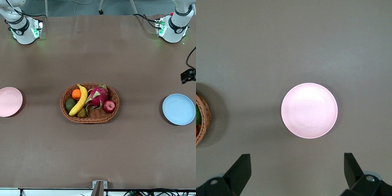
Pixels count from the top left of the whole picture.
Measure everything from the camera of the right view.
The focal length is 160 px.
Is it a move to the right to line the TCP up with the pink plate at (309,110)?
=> yes
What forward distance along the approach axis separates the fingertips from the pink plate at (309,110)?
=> 15.9 inches in the pointing direction.
